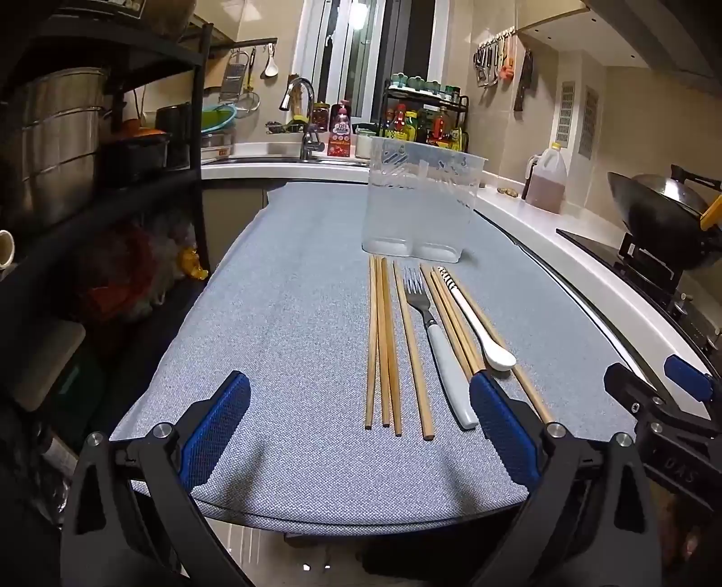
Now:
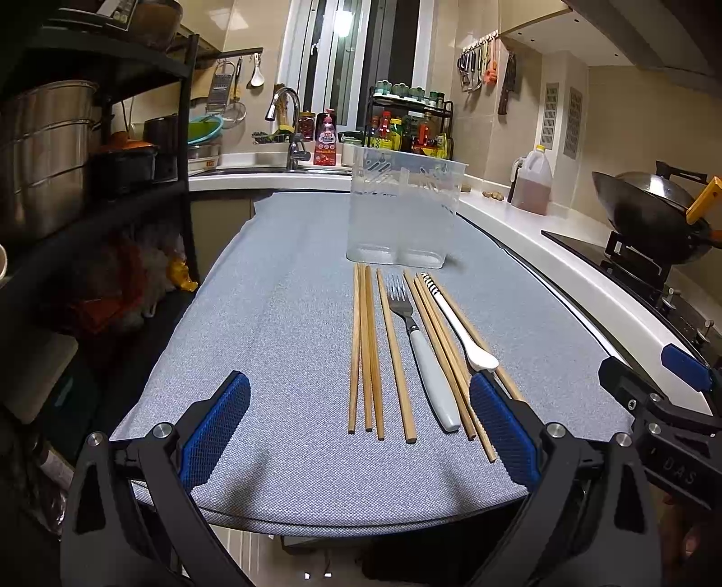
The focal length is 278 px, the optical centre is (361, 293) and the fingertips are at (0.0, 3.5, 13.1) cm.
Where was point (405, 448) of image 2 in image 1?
[422, 445]
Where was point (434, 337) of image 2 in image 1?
[452, 332]
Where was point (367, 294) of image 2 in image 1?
[384, 286]
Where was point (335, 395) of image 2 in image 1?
[351, 389]
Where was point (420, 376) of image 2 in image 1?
[438, 371]
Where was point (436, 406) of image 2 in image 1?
[453, 402]
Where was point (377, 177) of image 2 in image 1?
[393, 169]
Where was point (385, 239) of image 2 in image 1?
[400, 232]
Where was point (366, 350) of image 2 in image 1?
[383, 343]
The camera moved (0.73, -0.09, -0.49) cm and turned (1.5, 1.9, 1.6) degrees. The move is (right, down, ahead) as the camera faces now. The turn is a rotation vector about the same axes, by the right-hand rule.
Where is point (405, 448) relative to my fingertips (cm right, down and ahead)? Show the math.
Same point in image 1: (422, 445)
Lens distortion: too large to triangulate
Depth by eye ≈ 14.9 cm
Right of the camera ≈ 2.7 cm
Down from the camera ≈ 9.4 cm
Offset = (right, down, depth) - fingertips = (2.7, 9.4, 14.9) - (0.0, 3.5, 13.1) = (2.7, 5.9, 1.8) cm
Between the fingers? no
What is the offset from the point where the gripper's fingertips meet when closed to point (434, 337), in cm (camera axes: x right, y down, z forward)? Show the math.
Same point in image 1: (452, 332)
Lens distortion: small
Corrected for the turn = (452, 332) rotated by (-1.5, -1.9, -1.6) degrees = (443, 337)
Shift in x = 443 - 434 = 9 px, too small to triangulate
Depth by eye ≈ 24.2 cm
Right of the camera ≈ 6.6 cm
Down from the camera ≈ 3.9 cm
Offset = (right, down, depth) - fingertips = (6.6, 3.9, 24.2) - (0.0, 3.5, 13.1) = (6.6, 0.4, 11.1) cm
Between the fingers? no
